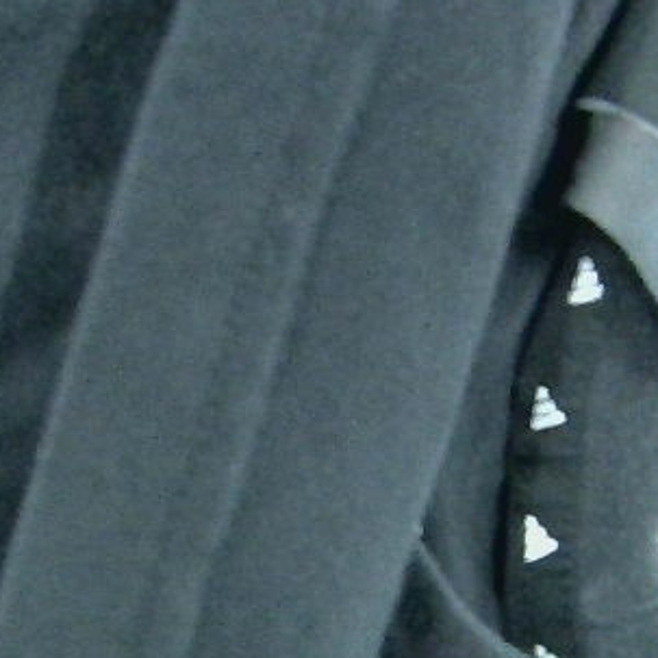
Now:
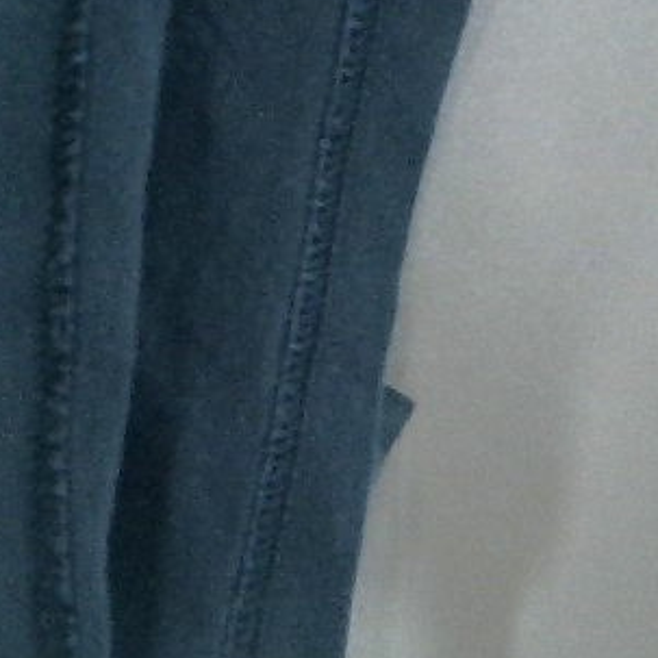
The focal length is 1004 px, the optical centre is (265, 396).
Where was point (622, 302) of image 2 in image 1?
out of view
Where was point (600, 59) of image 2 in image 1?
out of view
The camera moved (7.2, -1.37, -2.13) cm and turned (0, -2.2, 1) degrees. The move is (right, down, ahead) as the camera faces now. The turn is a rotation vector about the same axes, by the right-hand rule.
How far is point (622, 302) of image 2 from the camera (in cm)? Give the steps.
In image 1: out of view, so can't triangulate
Depth ≈ 17.8 cm
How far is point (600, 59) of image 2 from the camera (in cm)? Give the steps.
In image 1: out of view, so can't triangulate
Depth ≈ 17.1 cm
